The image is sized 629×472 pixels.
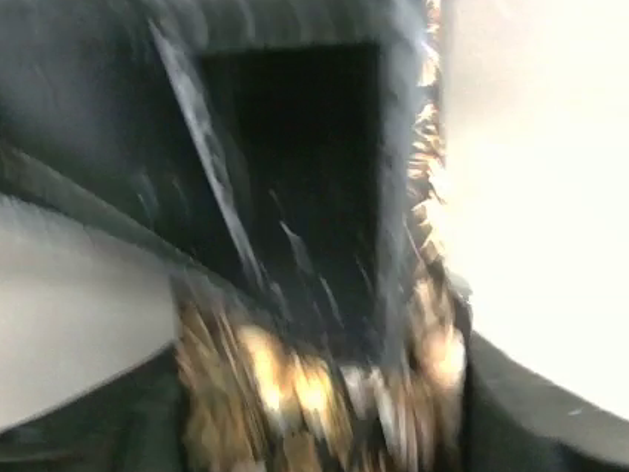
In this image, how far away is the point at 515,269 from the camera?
14.8 cm

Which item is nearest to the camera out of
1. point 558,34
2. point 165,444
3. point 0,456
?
point 0,456

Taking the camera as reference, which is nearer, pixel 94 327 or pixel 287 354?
pixel 287 354

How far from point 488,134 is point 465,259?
32 millimetres

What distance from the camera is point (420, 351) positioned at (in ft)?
0.340

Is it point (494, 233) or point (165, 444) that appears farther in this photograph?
point (494, 233)

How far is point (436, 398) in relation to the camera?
0.342 feet

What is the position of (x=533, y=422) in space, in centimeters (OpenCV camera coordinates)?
(3.1, 2.6, 7.9)

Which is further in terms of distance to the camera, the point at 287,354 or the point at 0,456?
the point at 287,354

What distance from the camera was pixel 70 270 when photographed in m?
0.153

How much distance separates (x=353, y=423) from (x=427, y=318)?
2.3 centimetres

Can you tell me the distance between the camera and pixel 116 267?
6.00 inches

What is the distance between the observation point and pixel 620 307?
0.148 meters

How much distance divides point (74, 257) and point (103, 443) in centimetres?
9.1

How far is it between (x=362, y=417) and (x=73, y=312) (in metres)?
0.090

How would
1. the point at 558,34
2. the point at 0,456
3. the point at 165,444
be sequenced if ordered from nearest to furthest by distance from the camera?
the point at 0,456 < the point at 165,444 < the point at 558,34

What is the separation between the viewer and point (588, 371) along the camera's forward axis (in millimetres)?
150

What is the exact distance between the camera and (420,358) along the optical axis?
0.104 meters

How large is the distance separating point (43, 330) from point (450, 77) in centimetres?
12.5

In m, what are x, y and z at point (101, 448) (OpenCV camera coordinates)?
(-0.026, 0.026, 0.069)

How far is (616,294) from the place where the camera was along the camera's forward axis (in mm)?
148

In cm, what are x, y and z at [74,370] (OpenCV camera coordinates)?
(-6.4, 3.6, 15.5)

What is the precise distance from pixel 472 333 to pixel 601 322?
0.149 feet
